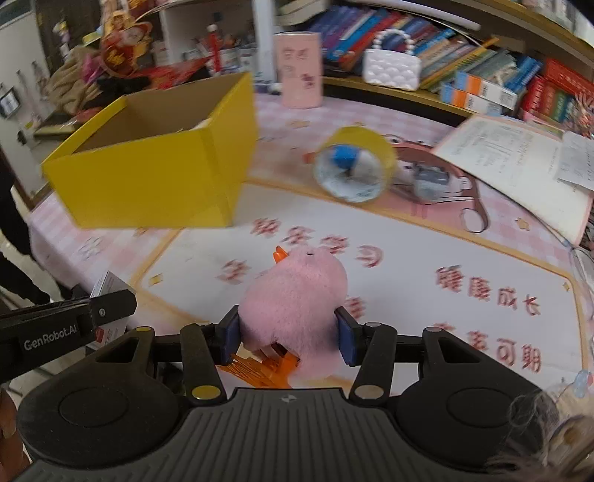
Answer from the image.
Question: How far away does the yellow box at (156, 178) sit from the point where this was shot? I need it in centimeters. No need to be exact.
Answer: Approximately 25 cm.

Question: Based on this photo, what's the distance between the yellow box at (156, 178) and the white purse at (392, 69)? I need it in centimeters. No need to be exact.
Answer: roughly 53 cm

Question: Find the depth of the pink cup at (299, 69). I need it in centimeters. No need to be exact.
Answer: Its depth is about 46 cm.

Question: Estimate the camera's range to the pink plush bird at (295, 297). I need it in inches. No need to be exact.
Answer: It's about 5 in away.

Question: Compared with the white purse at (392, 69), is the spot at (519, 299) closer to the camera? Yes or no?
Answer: yes

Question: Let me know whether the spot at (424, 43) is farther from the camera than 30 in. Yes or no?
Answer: no

